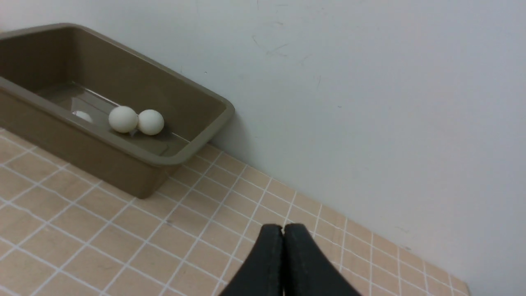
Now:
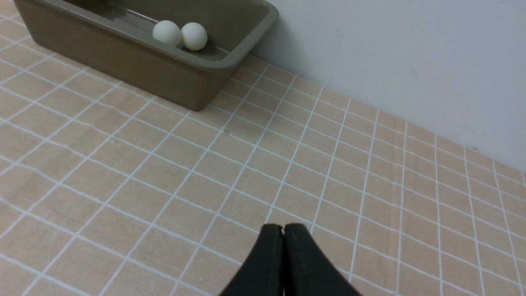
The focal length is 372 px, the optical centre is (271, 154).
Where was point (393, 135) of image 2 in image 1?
[333, 231]
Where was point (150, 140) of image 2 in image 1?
[87, 229]
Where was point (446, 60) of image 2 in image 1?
[382, 167]
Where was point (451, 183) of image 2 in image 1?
[384, 284]
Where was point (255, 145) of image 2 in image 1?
[197, 238]
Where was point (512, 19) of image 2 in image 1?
[437, 139]
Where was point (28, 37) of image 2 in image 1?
out of view
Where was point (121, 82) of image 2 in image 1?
[67, 164]
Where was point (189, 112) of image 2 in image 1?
[133, 200]
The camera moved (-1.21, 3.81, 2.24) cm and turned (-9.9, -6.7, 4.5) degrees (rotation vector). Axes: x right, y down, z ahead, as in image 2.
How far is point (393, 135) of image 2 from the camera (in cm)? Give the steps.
Match in image 1: (333, 231)
Lens distortion: small
With the camera's turn undone = (333, 231) rotated by (9.9, 6.7, -4.5) degrees = (381, 160)
Shift in y = 160 − 135 = 25 px
Pixels from centre = 160 − 154 = 6 px
Depth = (focal length × move down − pixels from centre × move ahead) / shift = (372 × 3.81 − 6 × 2.24) / 25 = (1417.32 − 13.44) / 25 = 1403.88 / 25 = 56.2 cm
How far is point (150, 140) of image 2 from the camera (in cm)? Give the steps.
Match in image 1: (87, 229)
Lens distortion: small
With the camera's turn undone = (87, 229) rotated by (9.9, 6.7, -4.5) degrees = (145, 173)
Shift in y = 173 − 140 = 33 px
Pixels from centre = 173 − 154 = 19 px
Depth = (focal length × move down − pixels from centre × move ahead) / shift = (372 × 3.81 − 19 × 2.24) / 33 = (1417.32 − 42.56) / 33 = 1374.76 / 33 = 41.7 cm
